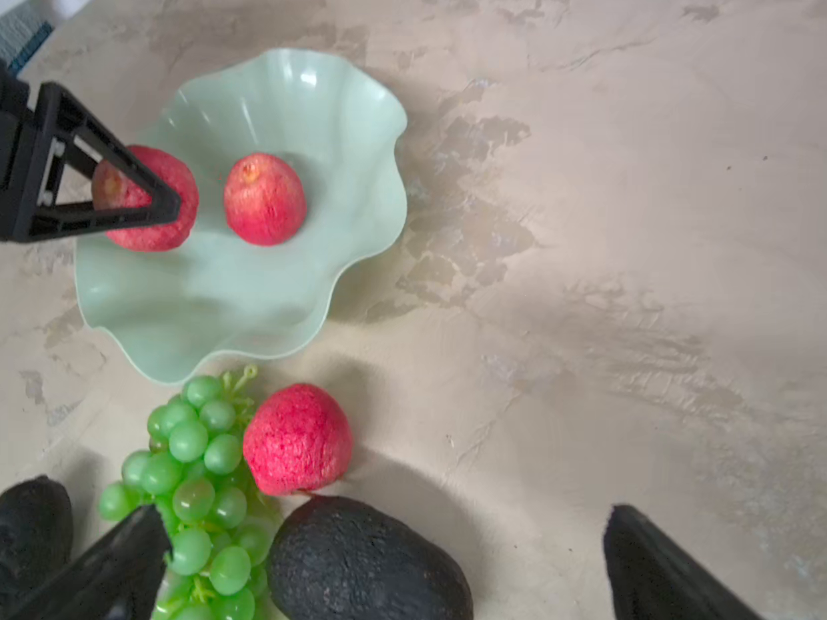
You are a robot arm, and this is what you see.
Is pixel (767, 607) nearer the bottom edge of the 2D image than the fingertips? Yes
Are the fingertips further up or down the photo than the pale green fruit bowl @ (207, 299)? Down
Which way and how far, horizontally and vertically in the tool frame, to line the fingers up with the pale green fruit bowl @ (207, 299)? Left: 12.4 centimetres, down: 6.8 centimetres
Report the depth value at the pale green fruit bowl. 32.3 centimetres
